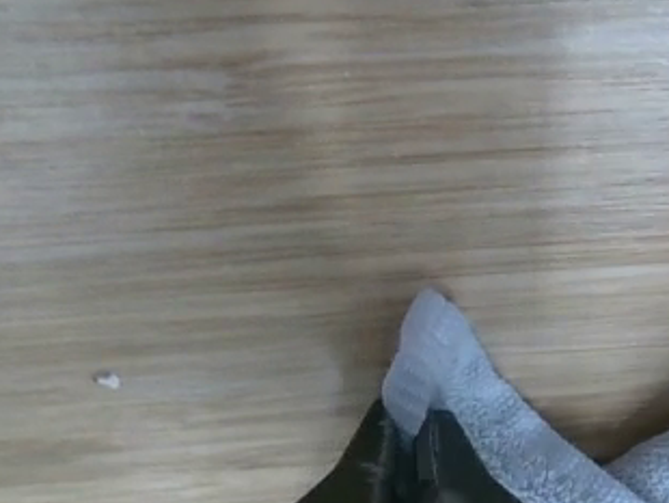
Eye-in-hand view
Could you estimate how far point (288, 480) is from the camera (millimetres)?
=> Roughly 159mm.
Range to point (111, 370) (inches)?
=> About 5.7in from the camera.
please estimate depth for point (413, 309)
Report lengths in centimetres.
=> Around 13.7cm.
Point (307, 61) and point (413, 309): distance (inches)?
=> Approximately 1.7in.
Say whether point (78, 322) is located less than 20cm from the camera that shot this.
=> Yep.
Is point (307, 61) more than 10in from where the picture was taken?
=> Nope.
